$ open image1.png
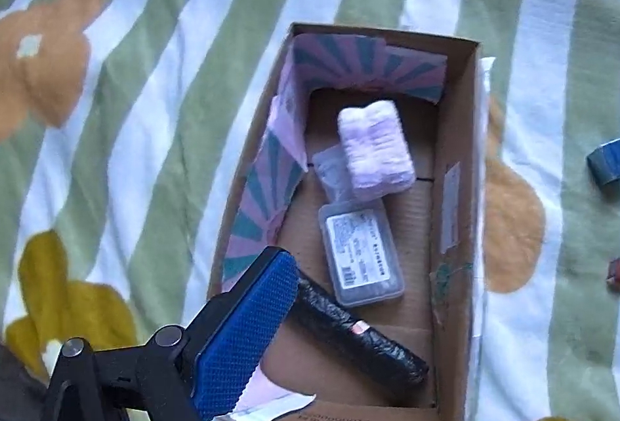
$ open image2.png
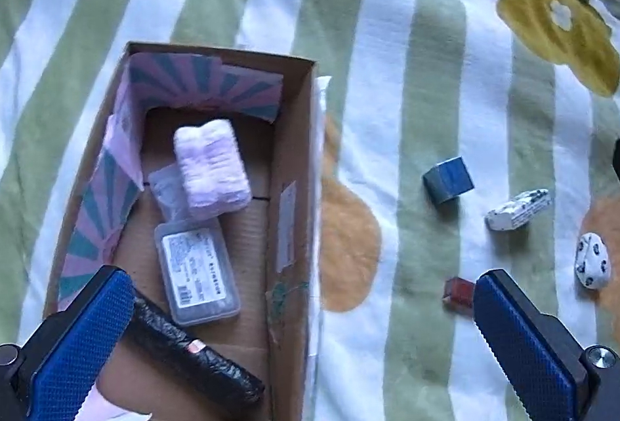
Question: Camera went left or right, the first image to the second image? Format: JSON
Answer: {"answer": "right"}

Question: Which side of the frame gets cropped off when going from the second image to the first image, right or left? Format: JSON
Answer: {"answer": "right"}

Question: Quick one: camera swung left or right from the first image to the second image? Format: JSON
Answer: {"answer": "right"}

